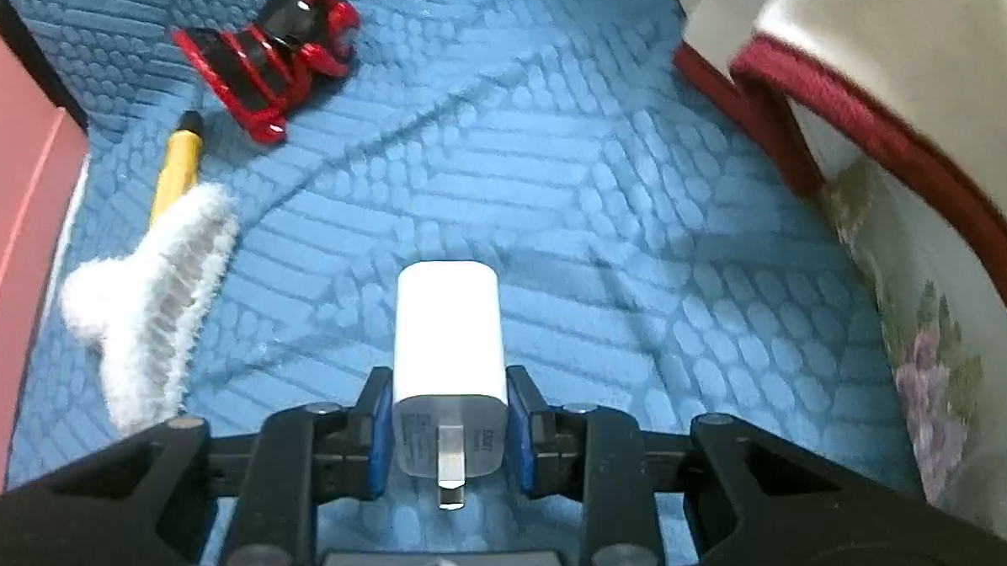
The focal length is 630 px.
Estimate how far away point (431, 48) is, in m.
0.312
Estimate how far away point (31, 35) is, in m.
0.318
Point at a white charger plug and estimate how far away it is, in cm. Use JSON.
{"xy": [450, 389], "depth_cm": 12.2}
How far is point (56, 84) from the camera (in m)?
0.347
